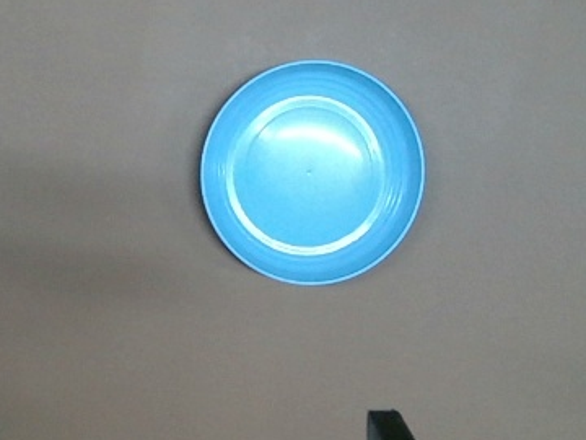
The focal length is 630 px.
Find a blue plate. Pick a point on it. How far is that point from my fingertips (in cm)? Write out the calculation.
Where the fingertips would meet: at (183, 421), depth ~ 16.4 cm
Blue plate: at (313, 149), depth ~ 56.6 cm
Forward = object depth - fingertip depth = 56.6 - 16.4 = 40.2 cm
Right of the fingertips ~ 9.0 cm
Down from the fingertips ~ -9.8 cm
Total distance = sqrt(forward**2 + right**2 + down**2) = sqrt(40.2**2 + 9.0**2 + (-9.8)**2) = 42.3 cm
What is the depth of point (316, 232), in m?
0.57
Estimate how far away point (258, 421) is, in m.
0.59
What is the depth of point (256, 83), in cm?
54.3
